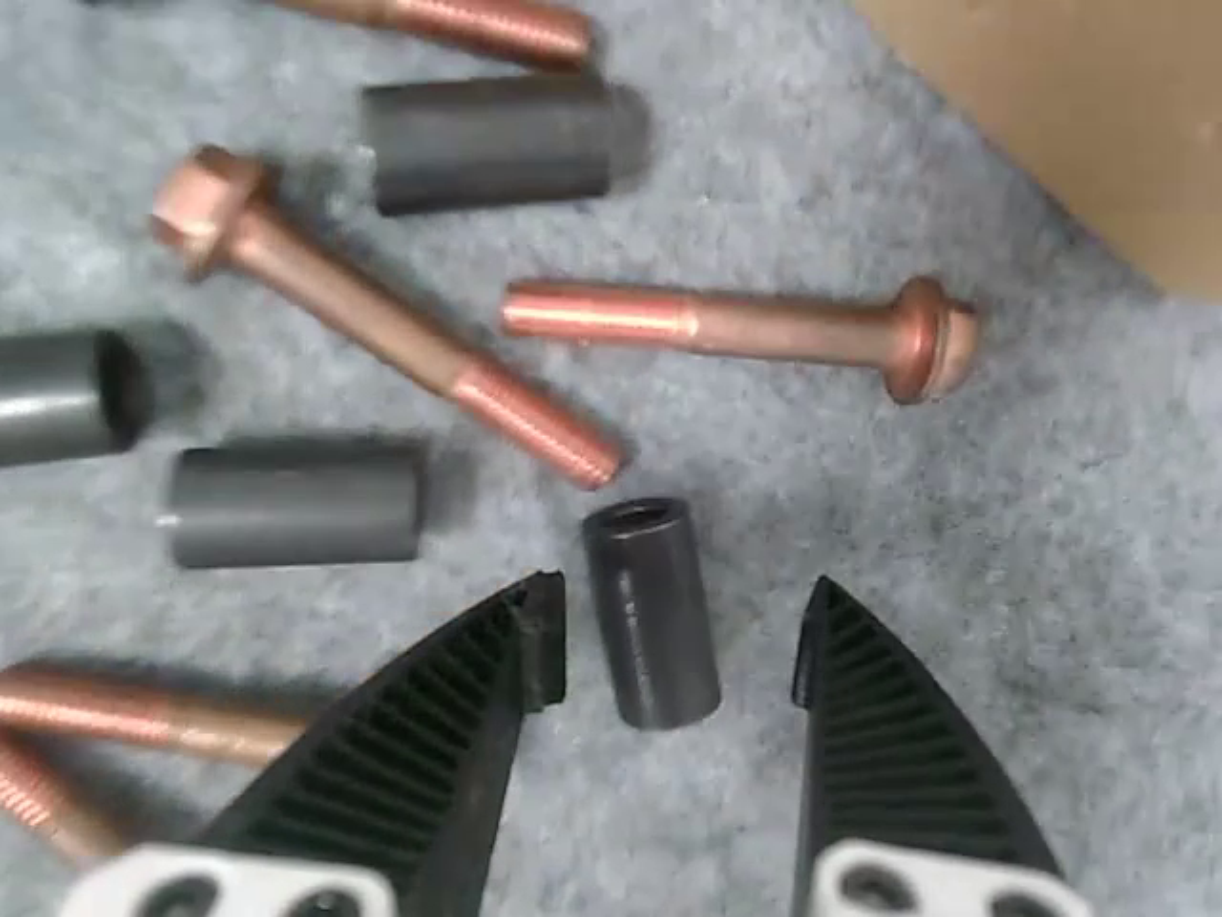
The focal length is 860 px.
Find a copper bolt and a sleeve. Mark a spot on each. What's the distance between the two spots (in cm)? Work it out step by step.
Copper bolt: pixel (745, 325), depth: about 13.7 cm
Sleeve: pixel (650, 612), depth: about 13.4 cm
Gap across the image: about 4.8 cm
Depth gap = 13.7 - 13.4 = 0.3 cm
Total distance = sqrt(gap across the image^2 + depth gap^2) = sqrt(4.8^2 + 0.3^2) = 4.8 cm
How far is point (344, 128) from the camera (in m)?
0.130
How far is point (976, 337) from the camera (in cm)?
14.0
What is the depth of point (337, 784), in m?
0.085
